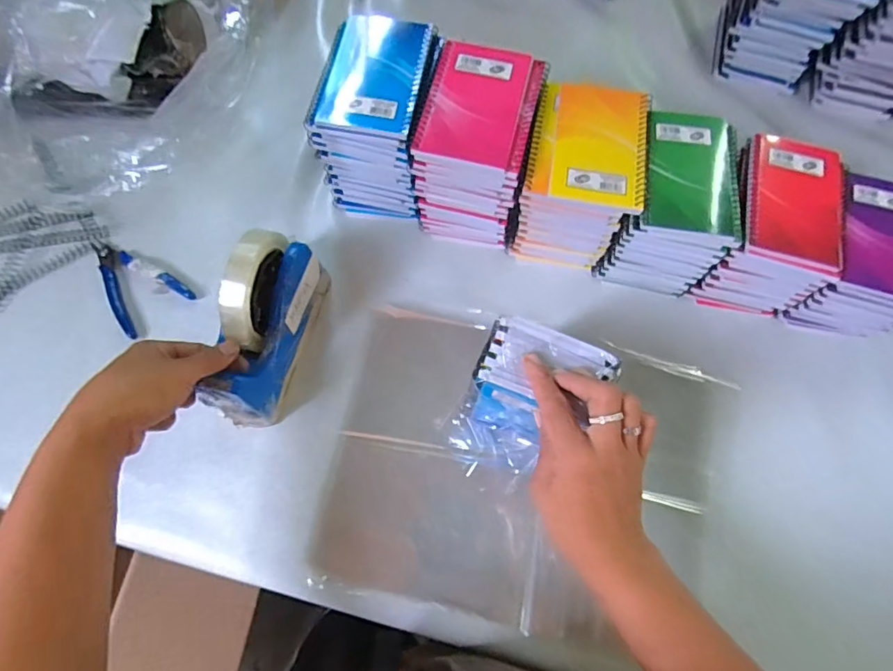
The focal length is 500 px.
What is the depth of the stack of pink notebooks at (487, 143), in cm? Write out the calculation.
Edges: (494, 47), (448, 239)
Real size parallel to the image plane ≈ 19.5 cm
Size in the image = sqrt((494 - 448)^2 + (239 - 47)^2) = 197 px
Depth = focal length * real size / size in the image = 500 * 19.5 / 197 = 49.5 cm
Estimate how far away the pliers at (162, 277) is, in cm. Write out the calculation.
Edges: (92, 244), (196, 299)
Real size parallel to the image plane ≈ 11.8 cm
Size in the image = sqrt((196 - 92)^2 + (299 - 244)^2) = 118 px
Depth = focal length * real size / size in the image = 500 * 11.8 / 118 = 50.0 cm
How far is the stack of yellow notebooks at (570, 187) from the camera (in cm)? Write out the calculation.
Edges: (605, 86), (568, 266)
Real size parallel to the image plane ≈ 18.3 cm
Size in the image = sqrt((605 - 568)^2 + (266 - 86)^2) = 184 px
Depth = focal length * real size / size in the image = 500 * 18.3 / 184 = 49.7 cm
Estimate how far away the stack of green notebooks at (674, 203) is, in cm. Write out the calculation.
Edges: (716, 117), (652, 291)
Real size parallel to the image plane ≈ 18.4 cm
Size in the image = sqrt((716 - 652)^2 + (291 - 117)^2) = 185 px
Depth = focal length * real size / size in the image = 500 * 18.4 / 185 = 49.7 cm
